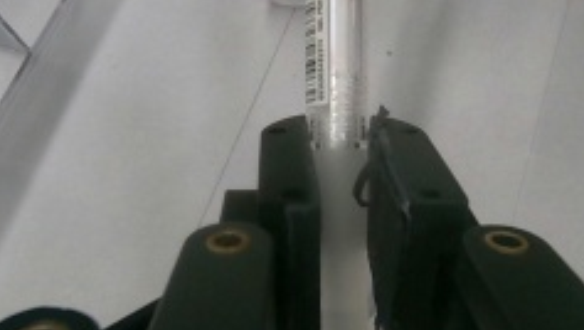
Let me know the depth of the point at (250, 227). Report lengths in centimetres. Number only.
8.1

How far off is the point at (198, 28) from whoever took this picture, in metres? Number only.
0.200

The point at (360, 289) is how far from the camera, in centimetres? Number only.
9.6

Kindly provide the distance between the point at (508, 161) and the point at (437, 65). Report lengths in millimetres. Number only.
41

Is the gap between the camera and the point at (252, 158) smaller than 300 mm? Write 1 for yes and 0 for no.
1

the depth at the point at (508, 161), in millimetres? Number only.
170

